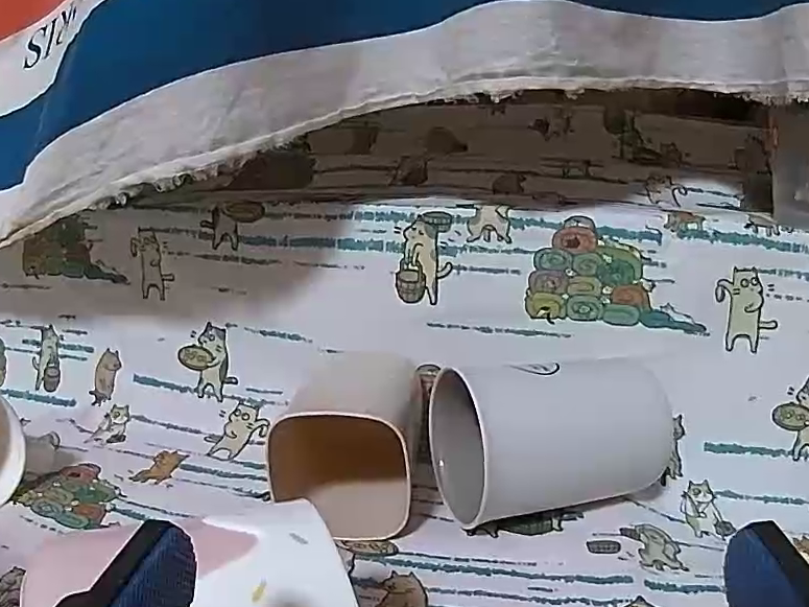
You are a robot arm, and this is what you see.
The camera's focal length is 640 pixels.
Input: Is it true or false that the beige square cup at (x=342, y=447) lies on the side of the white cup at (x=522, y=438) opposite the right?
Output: true
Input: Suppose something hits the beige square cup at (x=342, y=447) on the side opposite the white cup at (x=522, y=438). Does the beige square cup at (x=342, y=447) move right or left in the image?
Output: right
